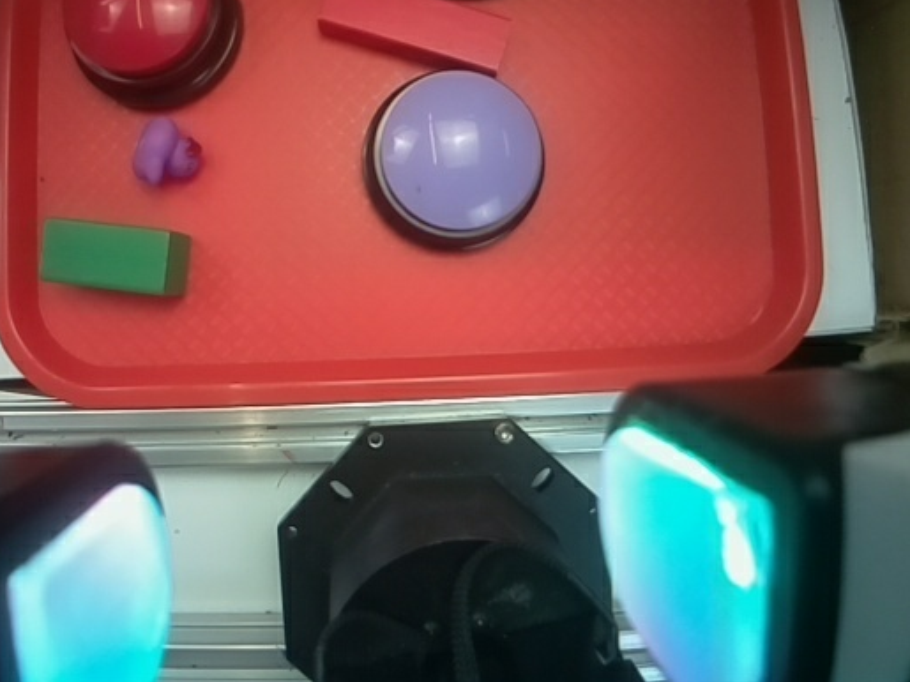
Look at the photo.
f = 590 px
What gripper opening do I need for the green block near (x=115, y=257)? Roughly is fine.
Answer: approximately 29 millimetres
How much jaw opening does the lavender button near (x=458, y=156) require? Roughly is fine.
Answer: approximately 78 millimetres
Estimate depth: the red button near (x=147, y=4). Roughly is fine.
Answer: approximately 255 millimetres
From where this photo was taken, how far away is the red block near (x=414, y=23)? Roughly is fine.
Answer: approximately 278 millimetres
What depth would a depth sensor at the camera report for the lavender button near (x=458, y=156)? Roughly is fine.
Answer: approximately 261 millimetres
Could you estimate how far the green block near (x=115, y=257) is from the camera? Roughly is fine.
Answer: approximately 258 millimetres
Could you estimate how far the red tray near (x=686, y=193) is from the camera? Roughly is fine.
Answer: approximately 287 millimetres
